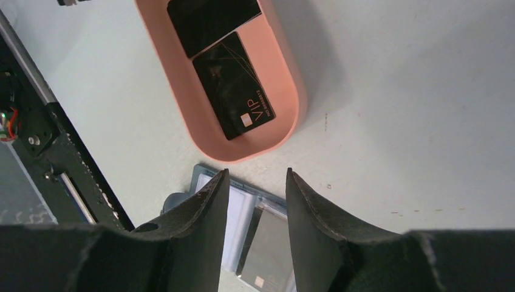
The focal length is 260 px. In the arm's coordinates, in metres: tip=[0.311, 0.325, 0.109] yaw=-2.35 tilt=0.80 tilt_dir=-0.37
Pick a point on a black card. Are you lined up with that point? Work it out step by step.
Black card: pixel (224, 68)
Going straight down, the gripper lands at: (297, 147)
Offset right in the picture ~ -0.069 m
Offset up in the picture ~ 0.071 m
Picture right, in the arm's axes = (cos(yaw), sin(yaw)) = (cos(-2.35), sin(-2.35)) = (-0.703, -0.711)
Picture up, in the arm's axes = (-sin(yaw), cos(yaw)) = (0.711, -0.703)
Move = offset right * picture right + offset up * picture up = -0.069 * (-0.703, -0.711) + 0.071 * (0.711, -0.703) = (0.099, -0.001) m
Target = tip + move = (0.311, 0.325) + (0.099, -0.001) = (0.410, 0.324) m
Length of the move = sqrt(0.099**2 + (-0.001)**2) = 0.099 m
Lined up (within 0.02 m)? 0.099 >= 0.02, so no
